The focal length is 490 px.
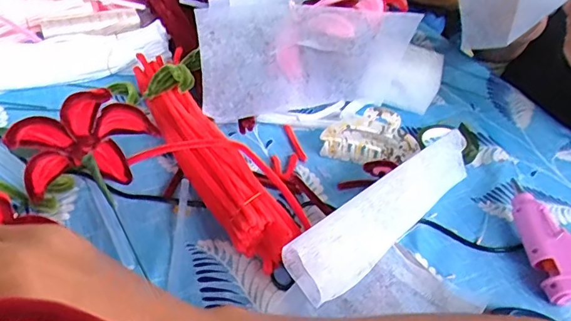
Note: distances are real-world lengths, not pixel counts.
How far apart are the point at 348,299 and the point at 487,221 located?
0.17 m

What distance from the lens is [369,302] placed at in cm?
36.9

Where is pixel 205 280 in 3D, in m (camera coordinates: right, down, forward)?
(-0.066, 0.098, 0.401)

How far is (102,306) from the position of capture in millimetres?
176

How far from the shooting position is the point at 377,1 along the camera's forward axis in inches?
20.42

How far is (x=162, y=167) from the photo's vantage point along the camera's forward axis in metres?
0.50

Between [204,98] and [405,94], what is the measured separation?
229 mm

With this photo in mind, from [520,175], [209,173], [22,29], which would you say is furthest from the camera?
[22,29]

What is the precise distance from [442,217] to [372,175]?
0.249ft

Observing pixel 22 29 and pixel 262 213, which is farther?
pixel 22 29

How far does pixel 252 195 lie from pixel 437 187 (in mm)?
180

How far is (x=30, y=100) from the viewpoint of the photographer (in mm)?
565

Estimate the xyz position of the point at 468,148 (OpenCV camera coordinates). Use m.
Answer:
(0.192, -0.012, 0.518)

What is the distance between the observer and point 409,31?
50.9 centimetres

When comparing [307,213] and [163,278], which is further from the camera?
[307,213]

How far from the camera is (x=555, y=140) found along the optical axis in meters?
0.56

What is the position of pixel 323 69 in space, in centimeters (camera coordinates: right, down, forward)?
(3.9, -9.4, 50.5)

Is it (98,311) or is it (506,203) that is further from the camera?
(506,203)

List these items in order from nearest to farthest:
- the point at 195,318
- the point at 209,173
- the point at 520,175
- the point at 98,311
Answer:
the point at 98,311 < the point at 195,318 < the point at 209,173 < the point at 520,175

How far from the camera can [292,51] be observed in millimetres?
491

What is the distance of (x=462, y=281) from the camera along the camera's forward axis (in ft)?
1.32

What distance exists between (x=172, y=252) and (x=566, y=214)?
0.38m

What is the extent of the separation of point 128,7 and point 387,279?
0.49 meters
